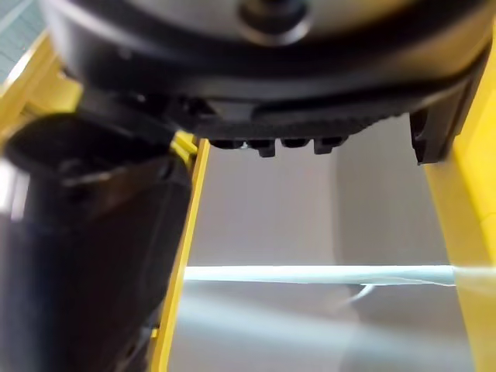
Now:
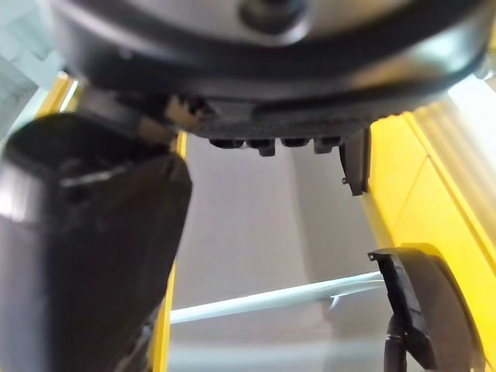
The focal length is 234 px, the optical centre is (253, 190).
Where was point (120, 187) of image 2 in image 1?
on the gripper
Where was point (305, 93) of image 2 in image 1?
on the gripper
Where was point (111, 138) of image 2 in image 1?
on the gripper
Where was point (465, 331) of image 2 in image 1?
out of view
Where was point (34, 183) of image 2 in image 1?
moved
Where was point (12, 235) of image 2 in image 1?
moved
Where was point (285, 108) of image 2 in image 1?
on the gripper
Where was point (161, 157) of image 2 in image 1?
on the gripper
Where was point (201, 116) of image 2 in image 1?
on the gripper
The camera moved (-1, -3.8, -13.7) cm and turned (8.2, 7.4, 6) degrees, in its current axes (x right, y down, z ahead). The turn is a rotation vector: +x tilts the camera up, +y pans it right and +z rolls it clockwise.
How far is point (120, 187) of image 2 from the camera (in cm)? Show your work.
In image 1: it moves with the camera, so can't triangulate
Depth by eye ~ 5.1 cm
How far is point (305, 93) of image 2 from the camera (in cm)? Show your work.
In image 1: it moves with the camera, so can't triangulate
Depth by eye ~ 5.3 cm
